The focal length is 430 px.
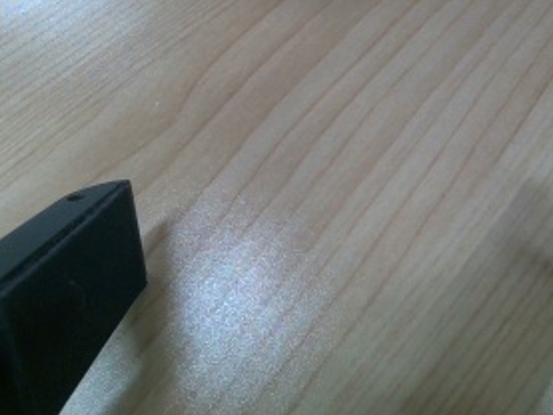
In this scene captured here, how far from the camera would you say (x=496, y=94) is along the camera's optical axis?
0.114 metres

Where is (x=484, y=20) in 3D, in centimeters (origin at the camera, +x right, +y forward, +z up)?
(6.3, 12.4, 5.6)

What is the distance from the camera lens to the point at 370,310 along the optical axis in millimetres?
95

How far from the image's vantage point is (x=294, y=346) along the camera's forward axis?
0.094 m

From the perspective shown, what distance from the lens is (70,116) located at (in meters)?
0.122

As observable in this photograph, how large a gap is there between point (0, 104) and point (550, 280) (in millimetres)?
147

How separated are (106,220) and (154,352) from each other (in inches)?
1.34

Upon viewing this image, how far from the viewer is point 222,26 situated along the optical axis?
0.130 meters

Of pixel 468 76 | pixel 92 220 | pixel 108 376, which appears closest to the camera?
pixel 92 220

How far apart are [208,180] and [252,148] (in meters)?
0.014

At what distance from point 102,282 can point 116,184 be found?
0.063ft

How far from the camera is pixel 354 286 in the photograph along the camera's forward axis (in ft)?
0.321

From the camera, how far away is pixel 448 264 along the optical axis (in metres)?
0.097

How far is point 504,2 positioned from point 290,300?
0.364 feet

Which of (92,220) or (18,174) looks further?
(18,174)

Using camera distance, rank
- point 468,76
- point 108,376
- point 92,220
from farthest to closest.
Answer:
point 468,76 → point 108,376 → point 92,220

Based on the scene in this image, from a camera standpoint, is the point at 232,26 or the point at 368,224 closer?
the point at 368,224

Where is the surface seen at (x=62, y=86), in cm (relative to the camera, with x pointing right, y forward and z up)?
(-5.8, 12.6, 3.3)

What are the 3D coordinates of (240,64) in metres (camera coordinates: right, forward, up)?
(-0.010, 0.124, 0.040)

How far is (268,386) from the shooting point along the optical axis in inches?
3.61

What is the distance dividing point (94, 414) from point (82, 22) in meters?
0.107

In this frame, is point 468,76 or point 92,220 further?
point 468,76

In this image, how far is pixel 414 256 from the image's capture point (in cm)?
9.9
